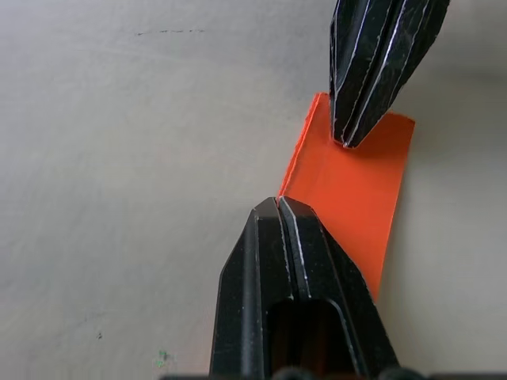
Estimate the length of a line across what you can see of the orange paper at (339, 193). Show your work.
Physical size: about 3.8 cm
Edge pixels: (283, 181), (394, 205)
Size in pixels = sqrt((394 - 283)^2 + (205 - 181)^2) = 114 px
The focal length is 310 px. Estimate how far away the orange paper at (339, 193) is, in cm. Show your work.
Depth = focal length * physical size / size in pixels = 310 * 3.8 / 114 = 10.3 cm
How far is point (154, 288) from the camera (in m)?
0.091
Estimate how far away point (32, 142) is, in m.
0.113
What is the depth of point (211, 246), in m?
0.096
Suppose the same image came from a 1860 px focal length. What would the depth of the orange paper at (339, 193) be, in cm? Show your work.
Depth = focal length * physical size / size in pixels = 1860 * 3.8 / 114 = 62.0 cm
